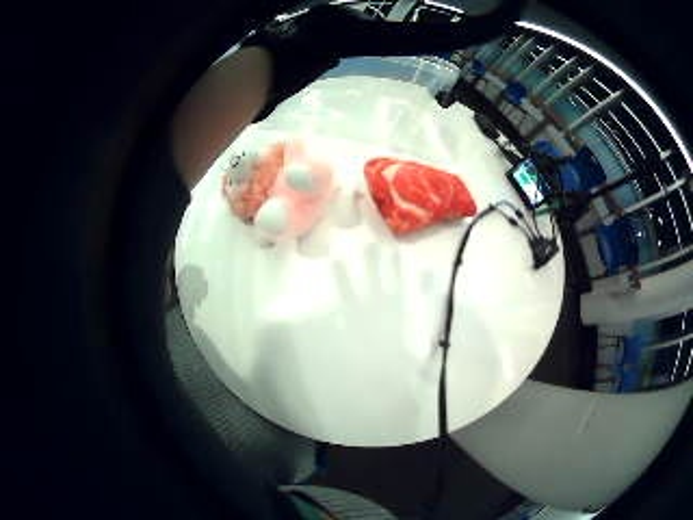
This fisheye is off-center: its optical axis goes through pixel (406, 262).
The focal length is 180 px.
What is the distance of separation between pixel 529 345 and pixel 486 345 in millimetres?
119

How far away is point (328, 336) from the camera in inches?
6.59

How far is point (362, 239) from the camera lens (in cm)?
21.4

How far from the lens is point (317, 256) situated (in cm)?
19.0

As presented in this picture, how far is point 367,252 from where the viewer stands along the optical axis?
0.692ft

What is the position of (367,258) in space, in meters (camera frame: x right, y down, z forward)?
(-0.047, -0.004, 0.208)

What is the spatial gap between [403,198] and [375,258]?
3.10 inches

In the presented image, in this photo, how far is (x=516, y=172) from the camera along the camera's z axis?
364 mm

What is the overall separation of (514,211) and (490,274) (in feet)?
0.657

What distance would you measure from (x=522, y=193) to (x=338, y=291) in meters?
0.472

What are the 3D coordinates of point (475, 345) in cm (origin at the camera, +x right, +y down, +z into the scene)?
(9.6, 11.6, 21.8)

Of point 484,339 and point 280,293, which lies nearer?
point 280,293

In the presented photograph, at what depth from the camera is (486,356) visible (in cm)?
21.8

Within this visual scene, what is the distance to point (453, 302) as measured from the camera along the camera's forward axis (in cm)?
22.4

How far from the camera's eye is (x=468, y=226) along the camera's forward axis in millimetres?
271

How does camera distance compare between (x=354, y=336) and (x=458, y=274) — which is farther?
(x=458, y=274)

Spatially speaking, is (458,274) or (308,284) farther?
(458,274)

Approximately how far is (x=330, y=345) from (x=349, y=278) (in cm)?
7.8

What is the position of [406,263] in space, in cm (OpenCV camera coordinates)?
(0.0, 0.1, 22.2)

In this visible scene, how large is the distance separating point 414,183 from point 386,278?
113 mm

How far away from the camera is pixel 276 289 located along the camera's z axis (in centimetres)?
16.3
